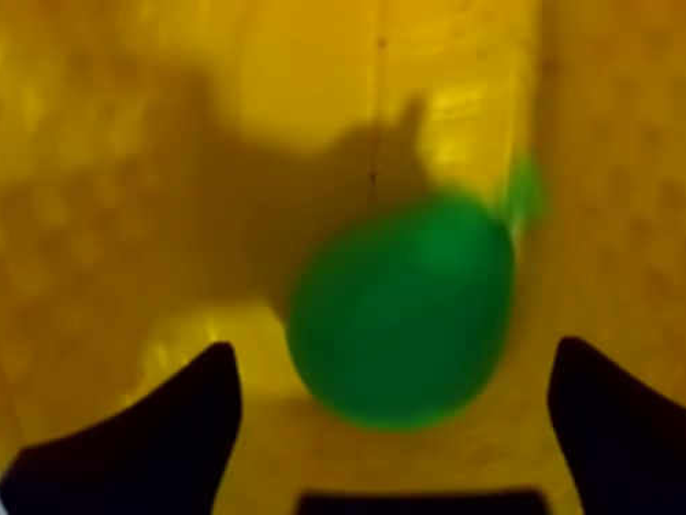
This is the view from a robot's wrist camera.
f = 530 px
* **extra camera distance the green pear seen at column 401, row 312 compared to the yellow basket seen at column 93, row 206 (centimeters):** 6
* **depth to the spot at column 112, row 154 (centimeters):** 13
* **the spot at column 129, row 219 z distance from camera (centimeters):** 14
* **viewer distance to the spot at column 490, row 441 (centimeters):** 22
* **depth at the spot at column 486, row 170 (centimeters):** 18
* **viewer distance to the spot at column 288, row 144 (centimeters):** 17
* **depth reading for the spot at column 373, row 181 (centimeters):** 18
